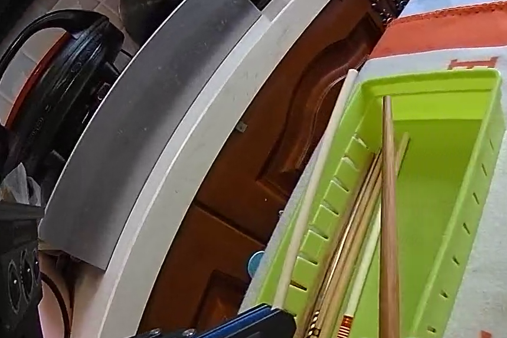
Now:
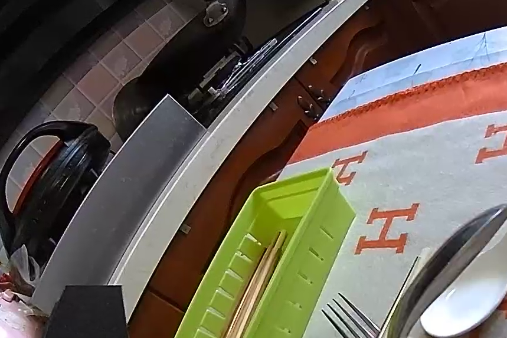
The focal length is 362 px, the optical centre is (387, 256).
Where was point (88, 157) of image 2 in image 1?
[102, 49]
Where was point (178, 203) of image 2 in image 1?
[236, 95]
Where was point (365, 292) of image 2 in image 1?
out of view
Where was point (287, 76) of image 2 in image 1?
out of view
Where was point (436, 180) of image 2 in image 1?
out of view
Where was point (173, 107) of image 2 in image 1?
out of view
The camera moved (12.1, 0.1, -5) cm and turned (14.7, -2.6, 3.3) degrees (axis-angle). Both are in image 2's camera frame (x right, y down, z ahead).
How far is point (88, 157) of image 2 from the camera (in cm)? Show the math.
Match in image 1: (102, 49)
Lens distortion: too large to triangulate
Depth by eye ≈ 42.4 cm
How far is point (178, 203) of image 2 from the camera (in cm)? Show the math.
Match in image 1: (236, 95)
Lens distortion: too large to triangulate
Depth by eye ≈ 39.7 cm
